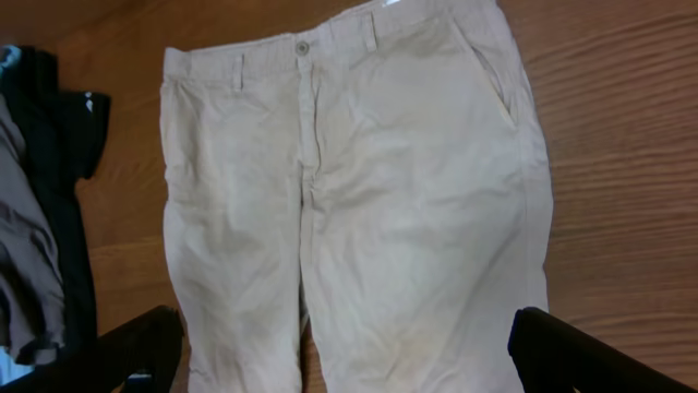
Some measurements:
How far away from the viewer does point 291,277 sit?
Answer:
43.6 centimeters
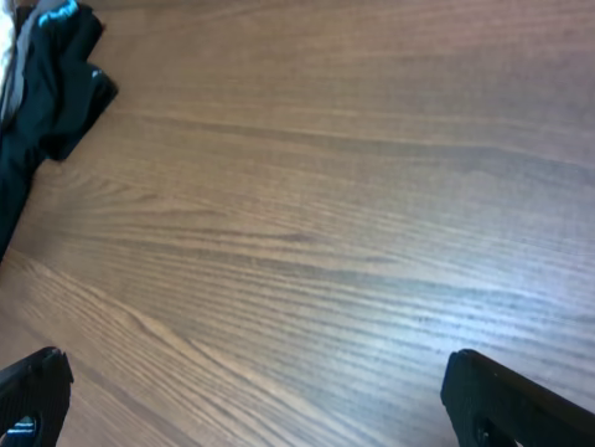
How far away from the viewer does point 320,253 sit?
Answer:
34.0 centimeters
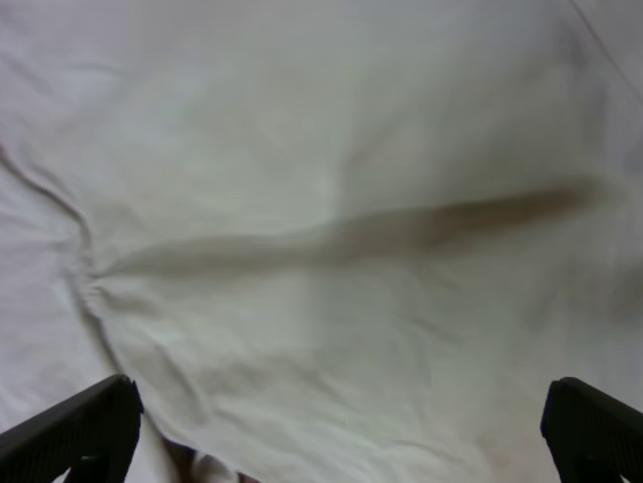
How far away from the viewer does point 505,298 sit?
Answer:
20.2 centimeters
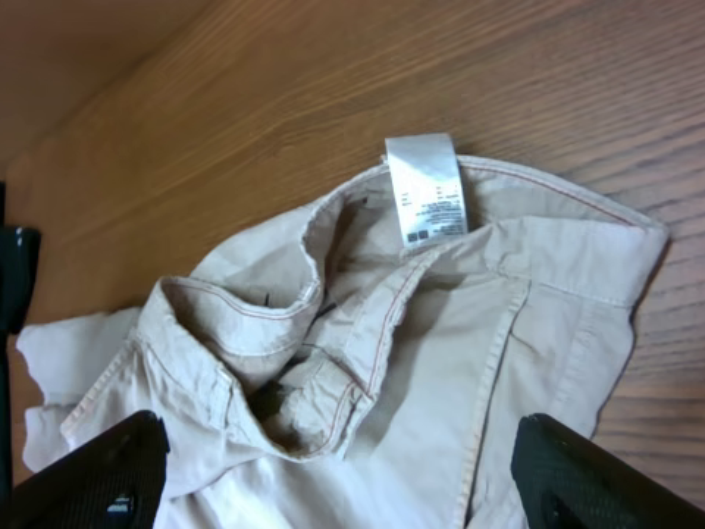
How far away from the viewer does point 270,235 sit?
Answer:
35.4 centimeters
